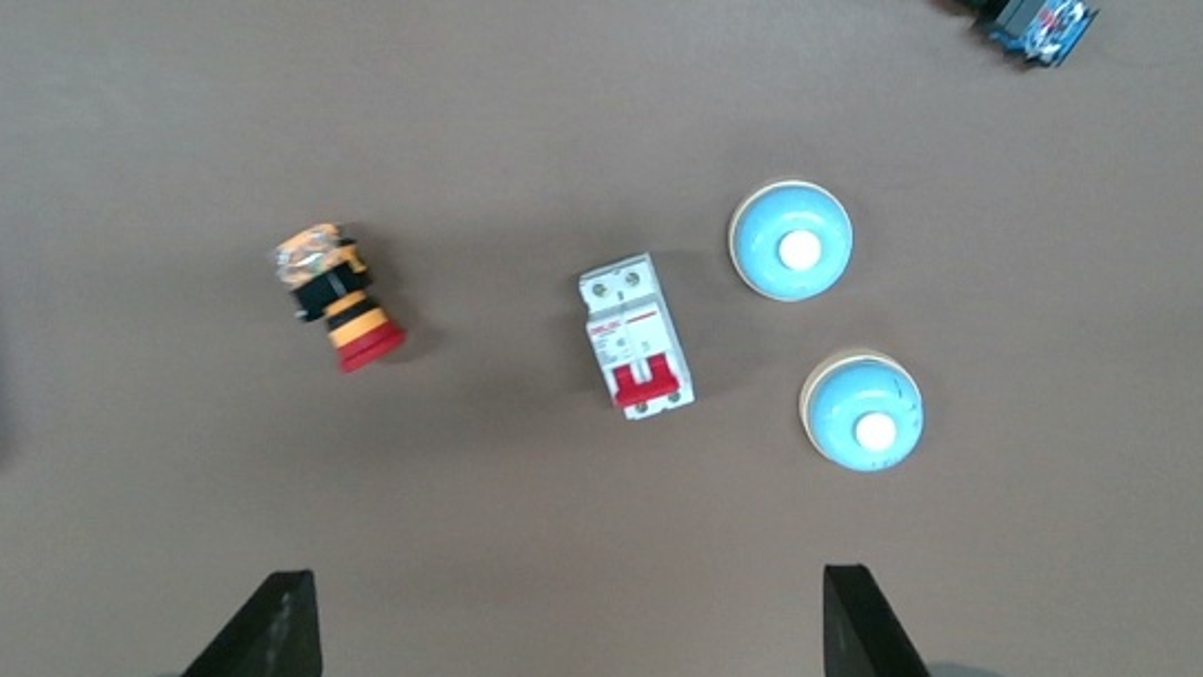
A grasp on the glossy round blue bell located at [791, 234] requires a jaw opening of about 2.4 inches.
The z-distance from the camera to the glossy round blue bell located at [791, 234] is 16.6 inches.
